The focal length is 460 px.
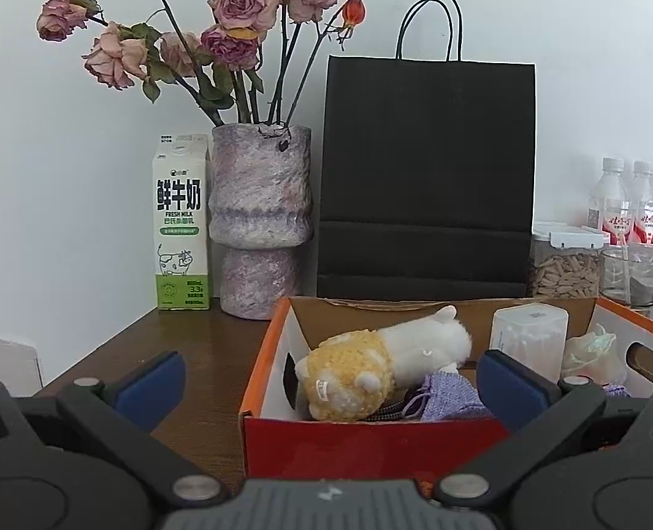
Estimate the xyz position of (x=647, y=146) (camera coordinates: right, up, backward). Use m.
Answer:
(0.501, 0.178, -0.567)

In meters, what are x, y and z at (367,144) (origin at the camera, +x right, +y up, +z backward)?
(0.048, 0.140, -0.519)

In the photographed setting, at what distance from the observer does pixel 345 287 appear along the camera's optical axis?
0.548 metres

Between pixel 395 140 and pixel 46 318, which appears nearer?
pixel 395 140

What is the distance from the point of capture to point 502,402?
4.63 inches

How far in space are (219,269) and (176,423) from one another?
1.028 ft

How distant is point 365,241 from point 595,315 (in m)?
0.277

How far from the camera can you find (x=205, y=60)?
1.651ft

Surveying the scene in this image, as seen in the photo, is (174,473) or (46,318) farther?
(46,318)

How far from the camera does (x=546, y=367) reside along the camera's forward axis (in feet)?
1.056

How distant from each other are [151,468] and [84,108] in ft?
2.505

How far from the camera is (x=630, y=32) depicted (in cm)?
53.3

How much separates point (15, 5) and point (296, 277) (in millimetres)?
776

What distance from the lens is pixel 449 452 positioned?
0.206m

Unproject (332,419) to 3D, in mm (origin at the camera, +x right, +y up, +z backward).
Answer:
(4, -96, -273)

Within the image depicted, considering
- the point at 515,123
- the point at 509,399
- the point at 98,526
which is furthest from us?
the point at 515,123

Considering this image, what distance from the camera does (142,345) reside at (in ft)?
1.547

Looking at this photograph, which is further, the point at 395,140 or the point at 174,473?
the point at 395,140

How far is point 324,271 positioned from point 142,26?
37.6cm

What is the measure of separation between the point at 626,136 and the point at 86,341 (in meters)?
0.974

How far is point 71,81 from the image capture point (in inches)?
25.70

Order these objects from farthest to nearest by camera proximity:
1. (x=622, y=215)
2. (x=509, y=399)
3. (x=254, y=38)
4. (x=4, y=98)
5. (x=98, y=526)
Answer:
(x=4, y=98) > (x=622, y=215) > (x=254, y=38) > (x=509, y=399) > (x=98, y=526)

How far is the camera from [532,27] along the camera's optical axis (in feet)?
1.827
